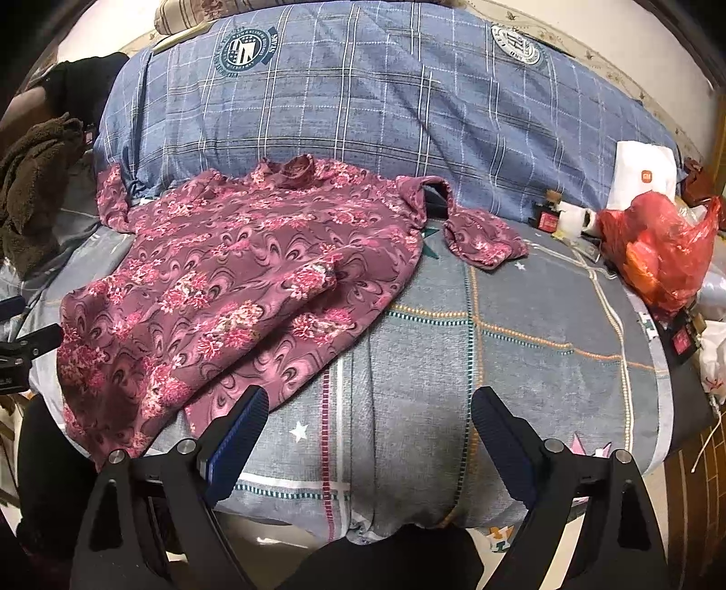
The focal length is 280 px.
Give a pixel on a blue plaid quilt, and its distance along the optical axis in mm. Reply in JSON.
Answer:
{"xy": [363, 105], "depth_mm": 401}

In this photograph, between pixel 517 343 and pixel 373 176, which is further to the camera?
pixel 373 176

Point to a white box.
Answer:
(645,173)

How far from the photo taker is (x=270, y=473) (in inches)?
6.60

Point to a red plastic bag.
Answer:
(663, 245)

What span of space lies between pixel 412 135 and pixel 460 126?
9.0 cm

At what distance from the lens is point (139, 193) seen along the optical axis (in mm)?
461

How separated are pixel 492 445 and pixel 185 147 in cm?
67.9

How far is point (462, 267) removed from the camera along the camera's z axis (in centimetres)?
29.9

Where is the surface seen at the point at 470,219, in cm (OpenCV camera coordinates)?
(13.4, -11.6, 33.3)

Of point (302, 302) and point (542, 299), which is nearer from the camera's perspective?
point (302, 302)

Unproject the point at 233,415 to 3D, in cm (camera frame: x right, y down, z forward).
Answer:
(-4.7, 3.7, 8.5)

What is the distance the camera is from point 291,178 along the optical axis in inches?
16.71

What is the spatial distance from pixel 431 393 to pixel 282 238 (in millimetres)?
211

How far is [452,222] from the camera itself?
32.0 centimetres

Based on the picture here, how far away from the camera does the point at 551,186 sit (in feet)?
1.403

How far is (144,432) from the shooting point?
0.153 meters

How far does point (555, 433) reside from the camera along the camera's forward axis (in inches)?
7.23

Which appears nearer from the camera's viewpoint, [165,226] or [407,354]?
[407,354]

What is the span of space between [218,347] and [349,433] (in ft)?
0.375
